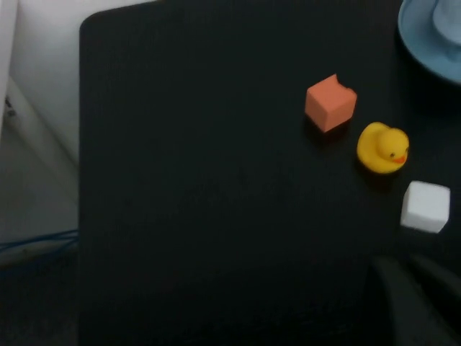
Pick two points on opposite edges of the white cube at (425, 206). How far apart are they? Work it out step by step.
Physical span ≈ 4.5 cm
Endpoints: (421, 230), (430, 183)
Apparent span = √((430 − 421)² + (230 − 183)²) = 48 px
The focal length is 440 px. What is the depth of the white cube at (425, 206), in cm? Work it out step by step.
Depth = focal length × physical span ÷ apparent span = 440 × 4.5 ÷ 48 = 41.2 cm
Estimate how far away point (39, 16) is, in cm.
62.8
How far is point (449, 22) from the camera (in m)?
0.455
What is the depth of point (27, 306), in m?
1.256
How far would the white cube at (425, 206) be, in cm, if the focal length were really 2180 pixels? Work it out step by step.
Depth = focal length × physical span ÷ apparent span = 2180 × 4.5 ÷ 48 = 204.4 cm
